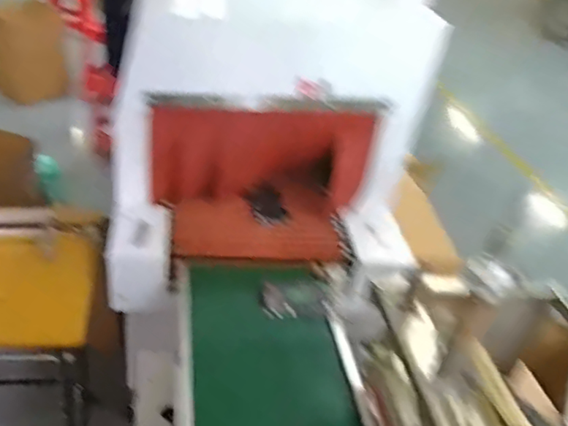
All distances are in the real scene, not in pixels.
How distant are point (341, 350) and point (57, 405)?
92.7 cm

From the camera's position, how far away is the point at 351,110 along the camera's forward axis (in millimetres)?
1214

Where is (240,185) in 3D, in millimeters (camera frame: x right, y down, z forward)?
(-100, -62, 1285)

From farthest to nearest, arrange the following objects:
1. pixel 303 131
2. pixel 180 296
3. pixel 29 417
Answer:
pixel 29 417
pixel 303 131
pixel 180 296

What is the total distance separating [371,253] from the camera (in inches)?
48.90

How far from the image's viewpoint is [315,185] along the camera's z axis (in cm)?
127.8

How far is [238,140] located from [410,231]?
715mm

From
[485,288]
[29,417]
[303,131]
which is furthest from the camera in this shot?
[29,417]

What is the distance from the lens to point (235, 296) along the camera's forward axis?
124.1cm

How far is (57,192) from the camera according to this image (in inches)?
90.49

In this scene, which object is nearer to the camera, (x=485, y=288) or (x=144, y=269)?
(x=485, y=288)

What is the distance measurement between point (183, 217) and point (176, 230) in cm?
3.8

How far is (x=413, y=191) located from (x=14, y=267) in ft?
3.78

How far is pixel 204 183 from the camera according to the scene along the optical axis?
4.168 feet

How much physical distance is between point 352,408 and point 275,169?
1.788 ft

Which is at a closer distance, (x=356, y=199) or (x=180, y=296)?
(x=180, y=296)

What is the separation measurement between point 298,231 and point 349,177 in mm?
160

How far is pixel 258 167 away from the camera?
1.27m

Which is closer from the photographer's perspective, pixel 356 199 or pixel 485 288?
pixel 485 288

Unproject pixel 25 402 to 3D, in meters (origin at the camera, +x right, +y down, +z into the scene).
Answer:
(-0.730, 0.543, 1.480)

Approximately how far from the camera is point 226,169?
1.27 meters

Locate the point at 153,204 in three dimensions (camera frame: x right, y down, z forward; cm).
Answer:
(-29.6, -1.9, 125.5)

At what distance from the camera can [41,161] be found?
2074mm
